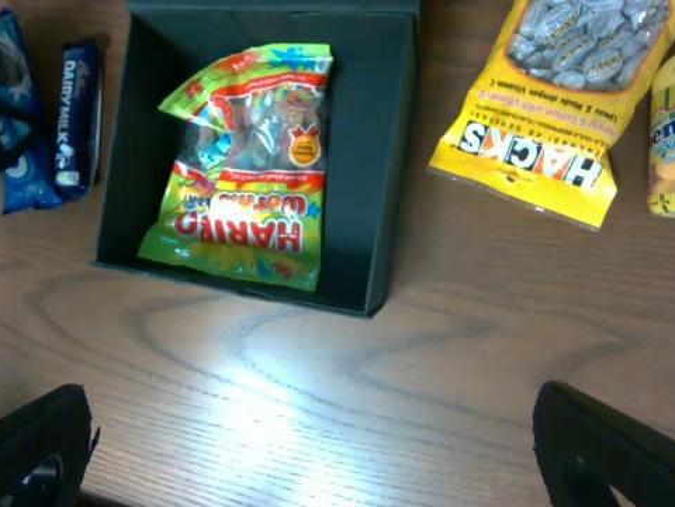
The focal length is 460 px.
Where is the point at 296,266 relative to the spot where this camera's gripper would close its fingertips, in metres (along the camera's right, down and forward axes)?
(-0.025, -0.024, 0.255)

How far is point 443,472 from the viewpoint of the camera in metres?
0.34

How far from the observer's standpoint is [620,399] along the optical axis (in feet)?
1.03

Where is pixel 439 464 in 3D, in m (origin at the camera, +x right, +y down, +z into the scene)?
(0.073, 0.153, 0.337)

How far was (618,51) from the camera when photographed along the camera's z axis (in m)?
0.29

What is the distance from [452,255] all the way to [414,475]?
164mm

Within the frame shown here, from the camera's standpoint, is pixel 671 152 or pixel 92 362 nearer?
pixel 671 152

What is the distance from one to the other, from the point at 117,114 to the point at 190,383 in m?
0.22

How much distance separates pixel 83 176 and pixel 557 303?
0.39m

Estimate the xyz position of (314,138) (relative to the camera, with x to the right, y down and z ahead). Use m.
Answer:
(-0.018, -0.085, 0.338)

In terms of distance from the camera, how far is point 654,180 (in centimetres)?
28.4

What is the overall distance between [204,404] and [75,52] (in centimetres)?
32.3

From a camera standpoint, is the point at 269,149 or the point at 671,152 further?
the point at 269,149

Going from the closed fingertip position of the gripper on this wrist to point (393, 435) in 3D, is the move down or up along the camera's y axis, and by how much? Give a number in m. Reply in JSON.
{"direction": "down", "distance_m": 0.101}

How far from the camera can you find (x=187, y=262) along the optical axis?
1.149ft

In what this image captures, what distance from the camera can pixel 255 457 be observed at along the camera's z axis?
36.5cm

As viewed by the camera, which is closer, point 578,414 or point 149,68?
point 578,414

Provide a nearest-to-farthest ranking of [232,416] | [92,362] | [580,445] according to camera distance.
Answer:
[580,445] < [232,416] < [92,362]

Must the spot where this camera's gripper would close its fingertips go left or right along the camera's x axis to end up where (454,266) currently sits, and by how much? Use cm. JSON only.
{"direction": "right", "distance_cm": 9.1}

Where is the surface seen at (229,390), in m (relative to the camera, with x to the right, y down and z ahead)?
(-0.089, 0.113, 0.370)

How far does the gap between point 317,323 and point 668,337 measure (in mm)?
235

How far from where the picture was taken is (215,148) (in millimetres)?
356

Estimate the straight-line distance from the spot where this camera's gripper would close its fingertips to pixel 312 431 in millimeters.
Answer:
281

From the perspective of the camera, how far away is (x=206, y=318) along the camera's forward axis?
1.228ft

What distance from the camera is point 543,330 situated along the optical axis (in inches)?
12.77

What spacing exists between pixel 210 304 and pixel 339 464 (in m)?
0.16

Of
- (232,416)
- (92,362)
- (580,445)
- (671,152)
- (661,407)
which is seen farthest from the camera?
(92,362)
